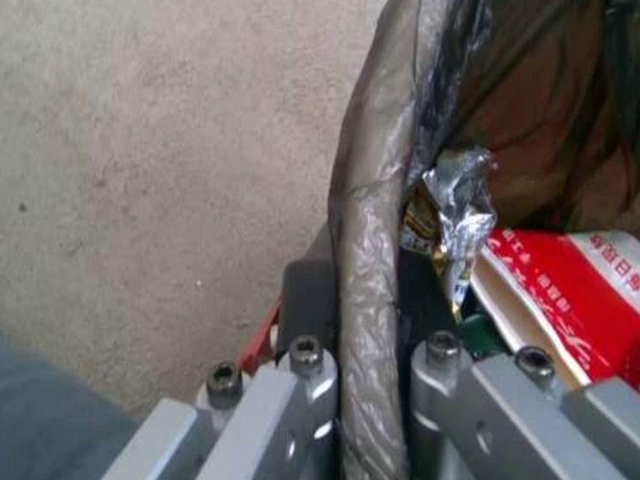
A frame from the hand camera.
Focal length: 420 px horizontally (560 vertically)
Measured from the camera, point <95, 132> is 20.7 inches away.
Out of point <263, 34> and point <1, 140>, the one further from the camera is point <263, 34>.
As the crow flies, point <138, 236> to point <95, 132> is 4.9 inches.
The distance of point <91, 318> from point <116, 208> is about 4.1 inches.
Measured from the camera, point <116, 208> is 19.8 inches away.
